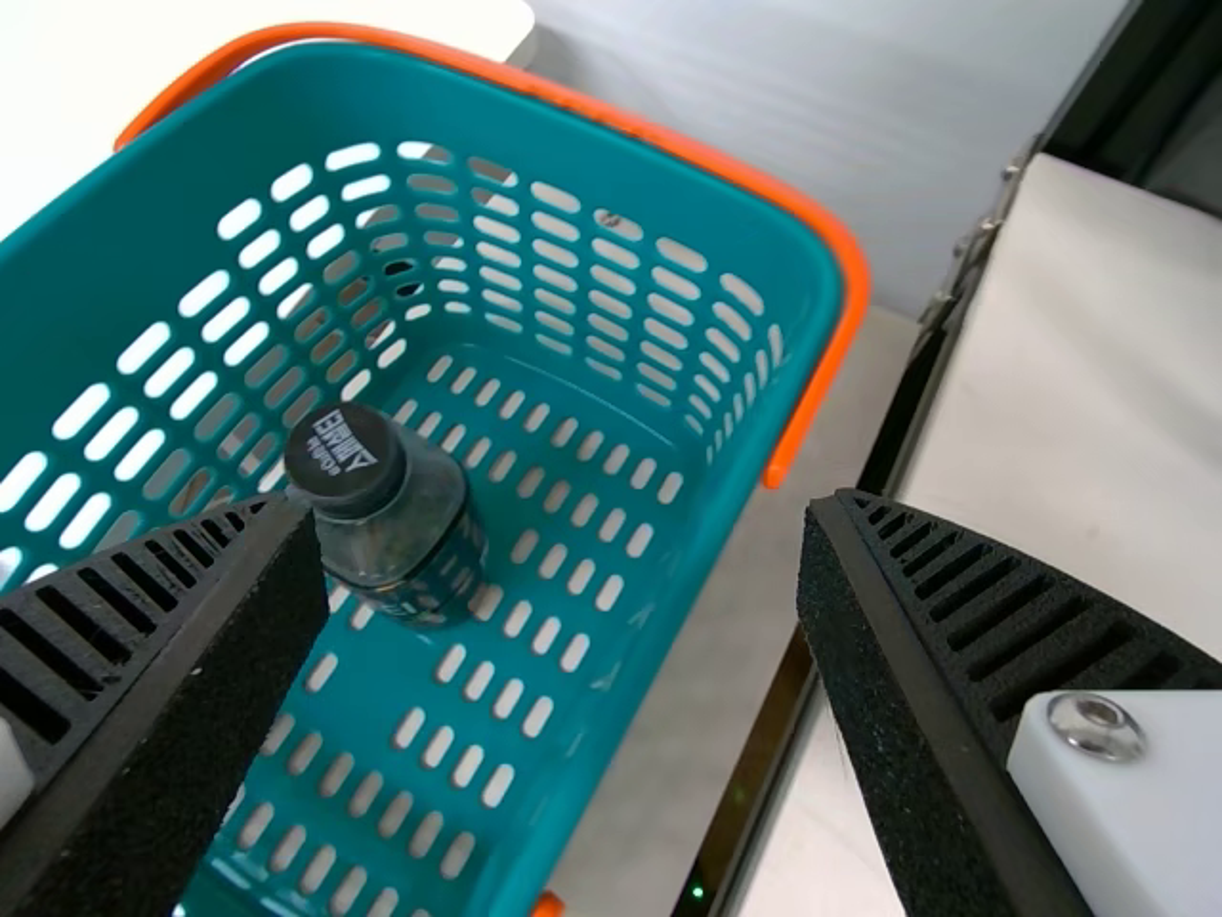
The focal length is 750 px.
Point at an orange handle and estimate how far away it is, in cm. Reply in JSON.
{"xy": [226, 58], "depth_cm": 29.3}
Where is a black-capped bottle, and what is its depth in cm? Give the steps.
Position in the image: (401, 533)
Endpoints: (340, 582), (426, 442)
Apparent size = sqrt((426 - 340)^2 + (582 - 442)^2) = 164 px
Actual size: about 6.3 cm
Distance = focal length * actual size / apparent size = 750 * 6.3 / 164 = 28.8 cm
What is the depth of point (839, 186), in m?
0.647
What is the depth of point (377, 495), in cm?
26.0
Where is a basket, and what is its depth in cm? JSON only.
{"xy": [409, 228], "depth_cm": 39.7}
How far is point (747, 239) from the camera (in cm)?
30.6
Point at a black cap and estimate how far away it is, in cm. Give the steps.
Position in the image: (346, 459)
Endpoints: (305, 415), (389, 499)
Apparent size = sqrt((389 - 305)^2 + (499 - 415)^2) = 119 px
Actual size: about 4.3 cm
Distance = focal length * actual size / apparent size = 750 * 4.3 / 119 = 27.1 cm
